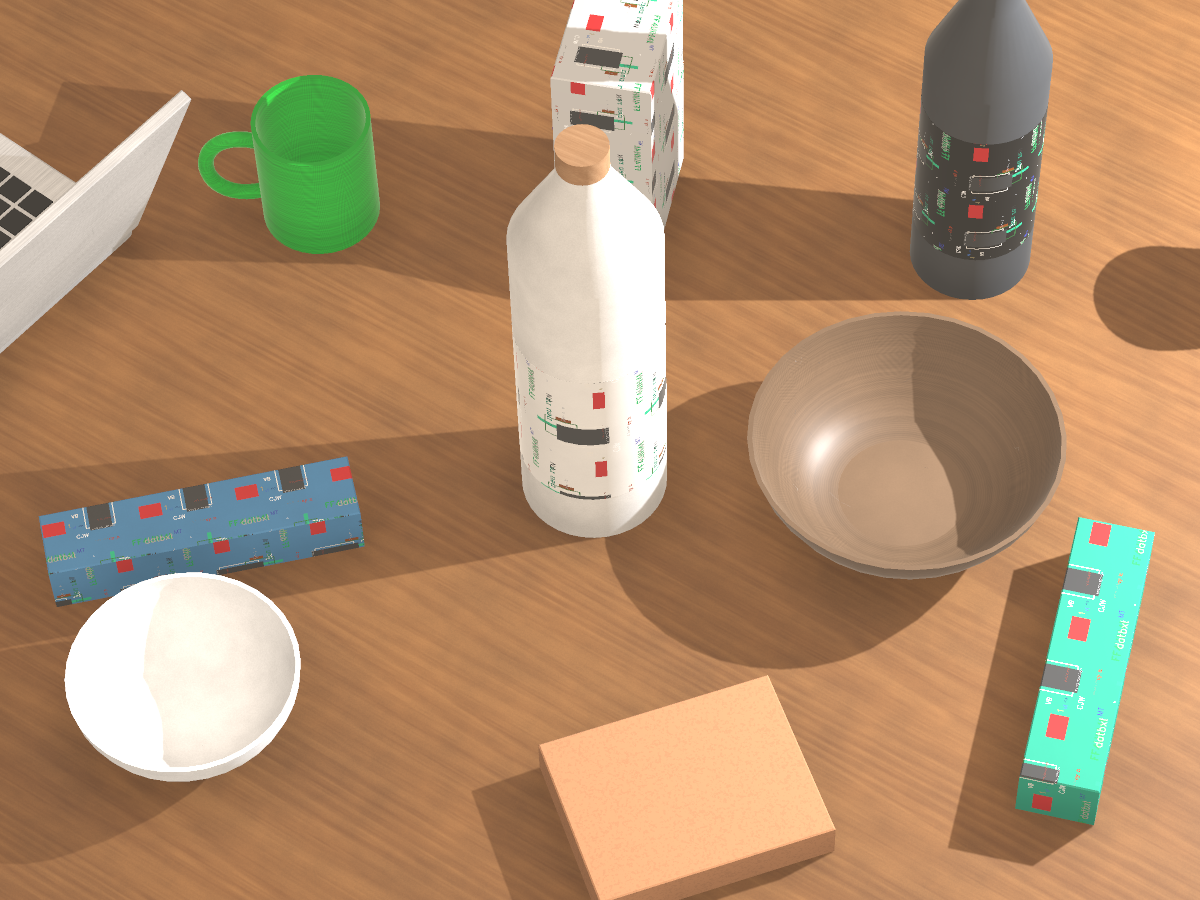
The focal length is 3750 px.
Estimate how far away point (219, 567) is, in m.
2.23
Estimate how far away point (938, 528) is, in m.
2.24
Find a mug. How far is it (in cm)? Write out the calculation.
Location: (307, 164)
Edge pixels: (255, 105), (365, 235)
Span in the image = sqrt((365 - 255)^2 + (235 - 105)^2) = 170 px
Physical span ≈ 11.0 cm
Depth = focal length * physical span / span in the image = 3750 * 11.0 / 170 = 242.6 cm
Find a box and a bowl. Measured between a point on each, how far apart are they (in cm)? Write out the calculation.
Box: pixel (1085, 671), depth ≈ 214.0 cm
Bowl: pixel (183, 676), depth ≈ 219.0 cm
Difference across the image ≈ 52.1 cm
Depth difference = 219.0 - 214.0 = 5.0 cm
Distance = sqrt(difference across the image^2 + depth difference^2) = sqrt(52.1^2 + 5.0^2) = 52.3 cm
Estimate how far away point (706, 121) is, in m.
2.44
